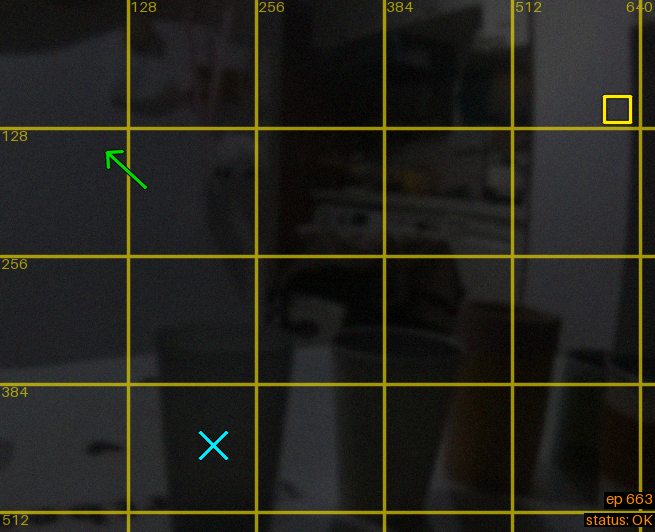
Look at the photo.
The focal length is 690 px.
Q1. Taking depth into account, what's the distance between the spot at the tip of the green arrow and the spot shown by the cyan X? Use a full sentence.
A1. Measured point to point, the spot at the tip of the green arrow and the spot shown by the cyan X are 100.9 centimetres apart.

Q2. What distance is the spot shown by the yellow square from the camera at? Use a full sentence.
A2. In camera coordinates, the spot shown by the yellow square has a depth of 180.9 centimetres.

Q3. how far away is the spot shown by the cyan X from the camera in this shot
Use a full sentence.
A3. The distance from the camera to the spot shown by the cyan X is 33.5 centimetres.

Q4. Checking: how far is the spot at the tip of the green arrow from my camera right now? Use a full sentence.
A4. Measured from the camera, the spot at the tip of the green arrow is 123.0 centimetres away.

